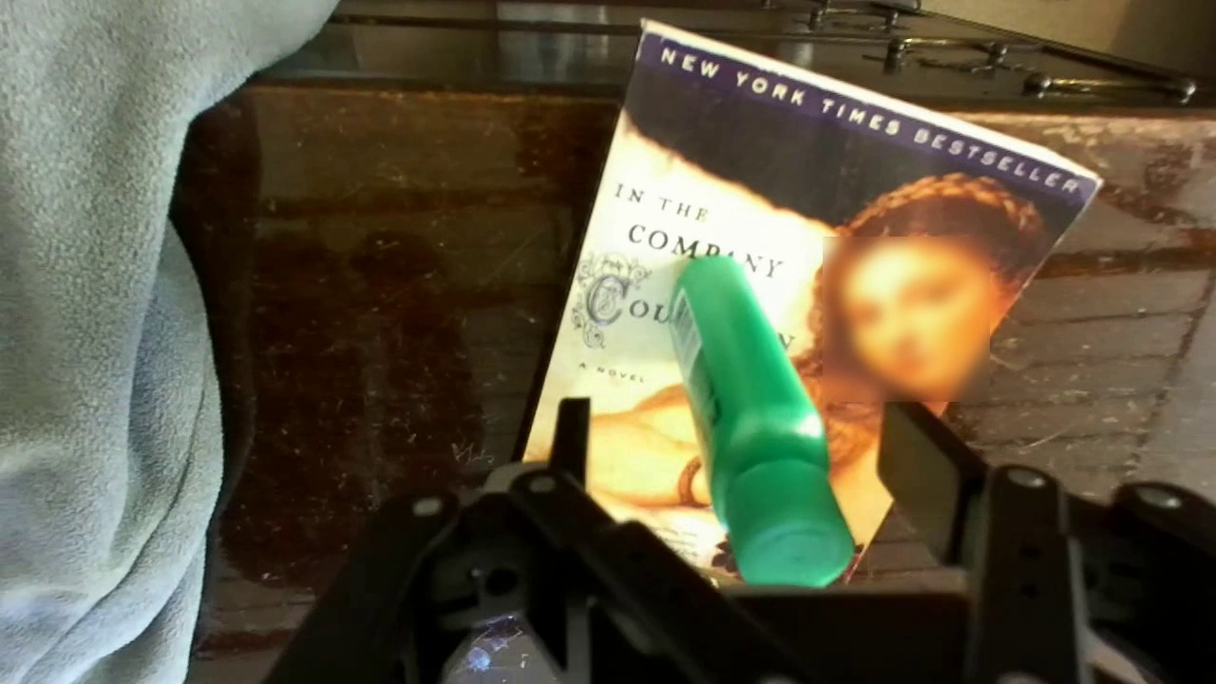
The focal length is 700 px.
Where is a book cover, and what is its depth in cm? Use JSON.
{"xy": [655, 152], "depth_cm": 18.7}
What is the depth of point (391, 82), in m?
0.201
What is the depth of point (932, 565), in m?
0.308
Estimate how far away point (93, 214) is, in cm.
17.7
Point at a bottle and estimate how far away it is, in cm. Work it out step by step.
Location: (755, 380)
Endpoints: (700, 437), (815, 408)
Apparent size = sqrt((815 - 700)^2 + (437 - 408)^2) = 119 px
True size ≈ 2.5 cm
Distance = focal length * true size / apparent size = 700 * 2.5 / 119 = 14.7 cm
